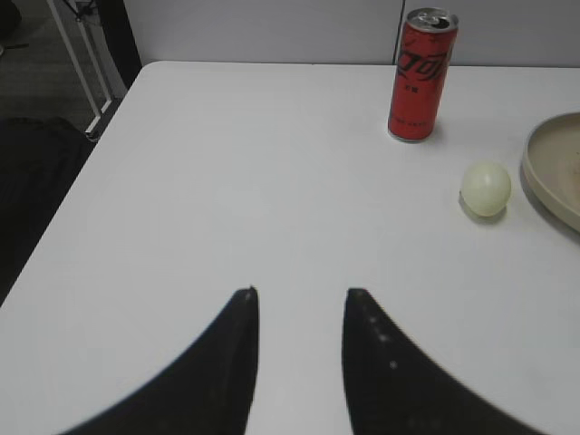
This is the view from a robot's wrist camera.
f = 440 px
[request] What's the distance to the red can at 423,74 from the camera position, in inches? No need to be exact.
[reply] about 18 in
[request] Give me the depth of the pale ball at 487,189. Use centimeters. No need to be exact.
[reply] about 40 cm
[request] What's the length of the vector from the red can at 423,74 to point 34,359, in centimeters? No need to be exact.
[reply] about 44 cm
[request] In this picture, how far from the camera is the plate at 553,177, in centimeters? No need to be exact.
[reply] about 45 cm
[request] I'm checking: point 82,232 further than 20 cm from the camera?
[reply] yes
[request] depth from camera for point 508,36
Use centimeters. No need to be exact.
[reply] about 60 cm
